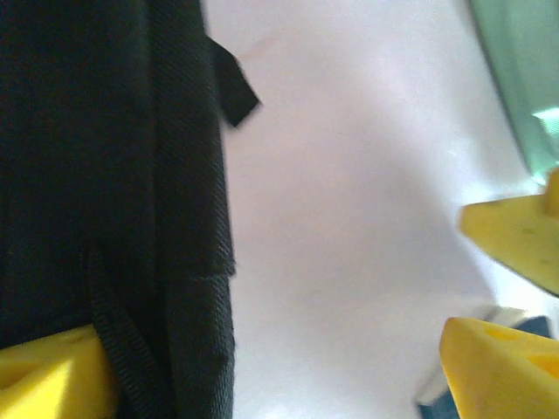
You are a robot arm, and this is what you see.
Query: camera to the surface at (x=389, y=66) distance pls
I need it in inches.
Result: The depth is 9.6in.
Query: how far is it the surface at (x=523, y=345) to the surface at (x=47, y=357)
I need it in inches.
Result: Best guess: 4.0in.
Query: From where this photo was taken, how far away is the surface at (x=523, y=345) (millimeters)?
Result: Roughly 73mm from the viewpoint.
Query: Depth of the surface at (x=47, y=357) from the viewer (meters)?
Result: It's 0.071m away.
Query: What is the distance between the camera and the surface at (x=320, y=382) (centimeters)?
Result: 16.7cm, roughly.
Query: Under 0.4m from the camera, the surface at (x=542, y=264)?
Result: yep
